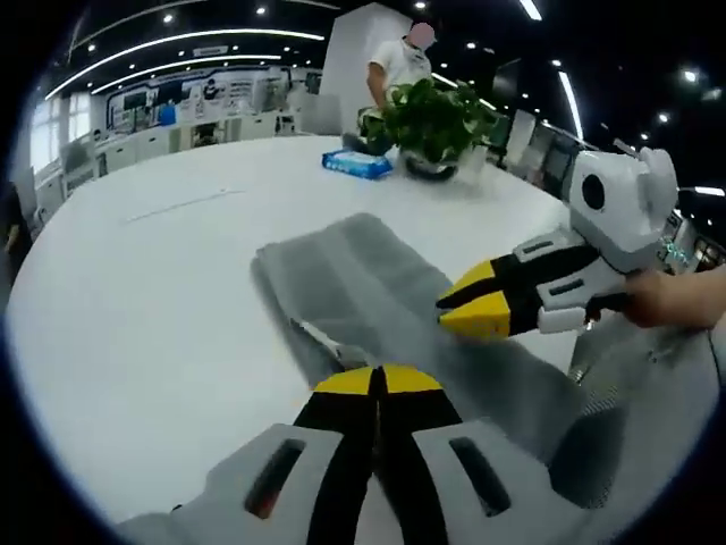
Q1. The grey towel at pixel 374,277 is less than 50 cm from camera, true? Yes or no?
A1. yes

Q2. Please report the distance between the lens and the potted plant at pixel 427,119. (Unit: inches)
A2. 21.2 in

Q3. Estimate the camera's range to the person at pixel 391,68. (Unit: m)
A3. 1.235 m

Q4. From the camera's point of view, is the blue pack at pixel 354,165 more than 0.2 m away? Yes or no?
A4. yes

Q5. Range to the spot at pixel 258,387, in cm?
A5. 14.5 cm

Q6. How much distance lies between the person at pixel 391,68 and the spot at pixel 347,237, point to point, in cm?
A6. 162.8 cm

